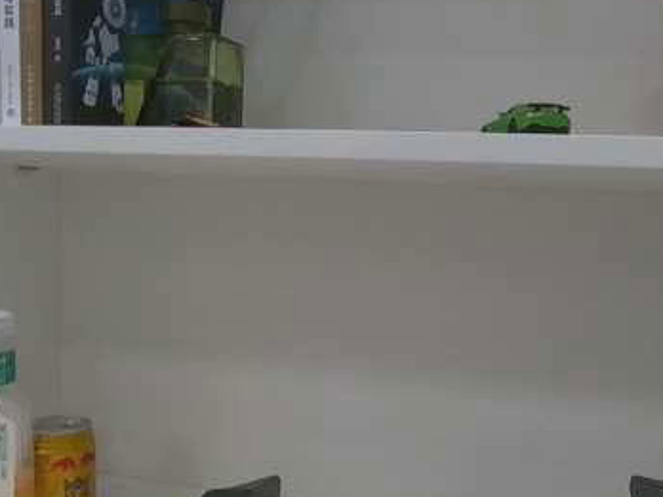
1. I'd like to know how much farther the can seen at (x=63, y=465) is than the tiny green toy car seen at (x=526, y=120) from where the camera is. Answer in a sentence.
Compared with the tiny green toy car seen at (x=526, y=120), the can seen at (x=63, y=465) is farther from the lens by 214 mm.
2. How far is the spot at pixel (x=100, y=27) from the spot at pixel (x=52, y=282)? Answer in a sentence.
Measured in 3D, the distance from the spot at pixel (x=100, y=27) to the spot at pixel (x=52, y=282) is 312 mm.
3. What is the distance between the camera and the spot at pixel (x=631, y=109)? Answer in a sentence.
By my estimate, the spot at pixel (x=631, y=109) is 643 mm from the camera.
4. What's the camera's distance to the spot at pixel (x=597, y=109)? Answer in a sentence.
The z-distance from the camera to the spot at pixel (x=597, y=109) is 653 mm.
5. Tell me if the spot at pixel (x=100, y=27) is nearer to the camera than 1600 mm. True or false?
true
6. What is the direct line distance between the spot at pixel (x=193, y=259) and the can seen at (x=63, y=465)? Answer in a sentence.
The real-world distance between the spot at pixel (x=193, y=259) and the can seen at (x=63, y=465) is approximately 235 mm.
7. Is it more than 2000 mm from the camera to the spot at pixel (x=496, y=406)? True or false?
false
